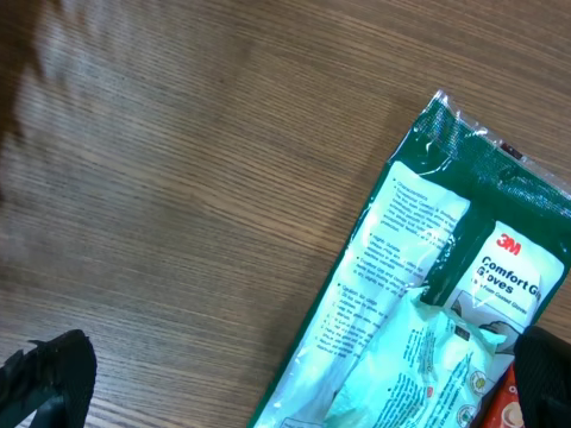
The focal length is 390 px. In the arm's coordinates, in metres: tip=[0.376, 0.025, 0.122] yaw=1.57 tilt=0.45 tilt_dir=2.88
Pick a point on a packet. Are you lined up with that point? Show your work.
Packet: at (462, 194)
Spot straight below the gripper: (284, 266)
Gap right in the picture ≈ 0.104 m
Gap up in the picture ≈ 0.043 m
Picture right, in the arm's axes = (cos(yaw), sin(yaw)) = (cos(1.57), sin(1.57)) = (0.001, 1.000)
Picture up, in the arm's axes = (-sin(yaw), cos(yaw)) = (-1.000, 0.001)
Move = gap right * picture right + gap up * picture up = 0.104 * (0.001, 1.000) + 0.043 * (-1.000, 0.001) = (-0.043, 0.104) m
Goal = tip + move = (0.376, 0.025) + (-0.043, 0.104) = (0.333, 0.129) m
Length of the move = sqrt((-0.043)^2 + 0.104^2) = 0.113 m
Lined up (within 0.02 m)? 0.113 >= 0.02, so no
